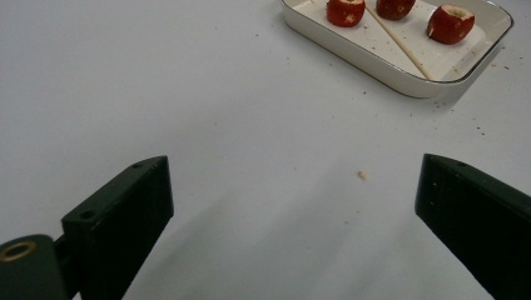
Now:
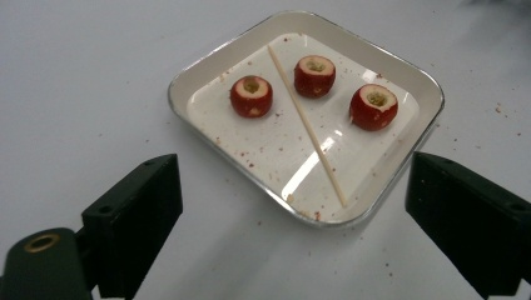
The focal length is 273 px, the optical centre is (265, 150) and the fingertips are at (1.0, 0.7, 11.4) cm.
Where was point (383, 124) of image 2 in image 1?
[461, 35]
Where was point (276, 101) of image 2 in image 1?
[364, 17]
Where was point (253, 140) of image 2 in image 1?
[350, 39]
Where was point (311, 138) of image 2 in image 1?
[397, 44]
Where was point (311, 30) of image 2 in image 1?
out of view
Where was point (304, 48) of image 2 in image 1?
out of view
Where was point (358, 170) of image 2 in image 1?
[442, 67]
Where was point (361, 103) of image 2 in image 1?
[443, 13]
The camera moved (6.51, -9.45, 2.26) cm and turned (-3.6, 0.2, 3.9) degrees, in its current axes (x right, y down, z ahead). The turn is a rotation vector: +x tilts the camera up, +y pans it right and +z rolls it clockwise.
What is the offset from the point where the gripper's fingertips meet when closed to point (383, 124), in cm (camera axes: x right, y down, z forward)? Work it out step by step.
Same point in image 1: (461, 35)
Lens distortion: small
Corrected for the turn = (461, 35) rotated by (3.6, -0.2, -3.9) degrees = (456, 1)
Shift in y = 1 - 124 = -123 px
Pixels from centre = 1 - 150 = -149 px
Depth = (focal length × move down - pixels from centre × move ahead) / shift = (273 × (-9.45) - (-149) × 2.26) / (-123) = (-2579.85 - (-336.74)) / (-123) = -2243.11 / (-123) = 18.2 cm
Right of the camera = (x - centre x) × depth / focal length = (383 - 265) × 18.2 / 273 = 7.9 cm
Down from the camera = (y - centre y) × depth / focal length = (124 - 150) × 18.2 / 273 = -1.7 cm
From the fingertips = (right, down, depth) - fingertips = (7.9, -1.7, 18.2) - (1.0, 0.7, 11.4) = (6.9, -2.4, 6.8) cm
Would the fingertips close on that exact spot? no
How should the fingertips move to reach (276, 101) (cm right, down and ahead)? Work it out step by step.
Same point in image 1: (364, 17)
Lens distortion: small
Corrected for the turn = (364, 17) rotated by (3.6, -0.2, -3.9) degrees = (356, -11)
Shift in y = -11 - 101 = -112 px
Pixels from centre = -11 - 150 = -161 px
Depth = (focal length × move down - pixels from centre × move ahead) / shift = (273 × (-9.45) - (-161) × 2.26) / (-112) = (-2579.85 - (-363.86)) / (-112) = -2215.99 / (-112) = 19.8 cm
Right of the camera = (x - centre x) × depth / focal length = (276 - 265) × 19.8 / 273 = 0.8 cm
Down from the camera = (y - centre y) × depth / focal length = (101 - 150) × 19.8 / 273 = -3.6 cm
From the fingertips = (right, down, depth) - fingertips = (0.8, -3.6, 19.8) - (1.0, 0.7, 11.4) = (-0.2, -4.3, 8.4) cm
Would the fingertips close on that exact spot? no
